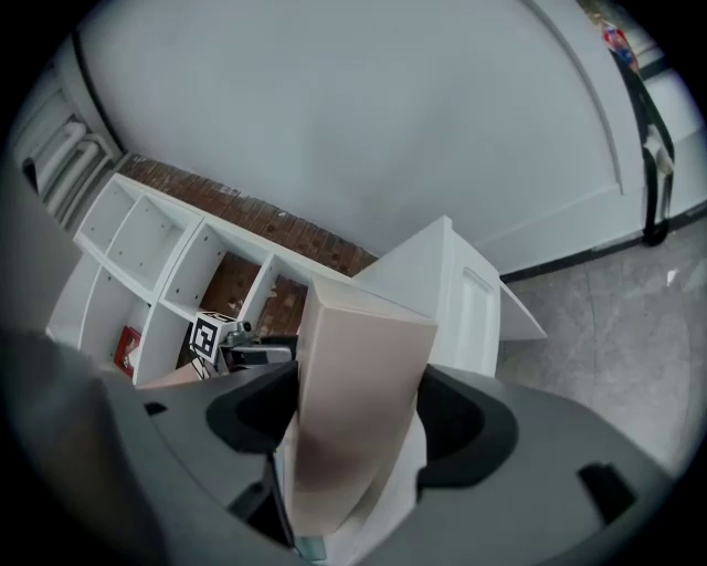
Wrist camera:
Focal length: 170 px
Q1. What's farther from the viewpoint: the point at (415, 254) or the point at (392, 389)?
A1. The point at (415, 254).

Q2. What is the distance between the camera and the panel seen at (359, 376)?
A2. 67 millimeters.

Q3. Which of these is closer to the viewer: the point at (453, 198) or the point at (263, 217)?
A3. The point at (453, 198).

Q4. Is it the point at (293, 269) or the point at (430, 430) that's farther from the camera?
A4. The point at (293, 269).

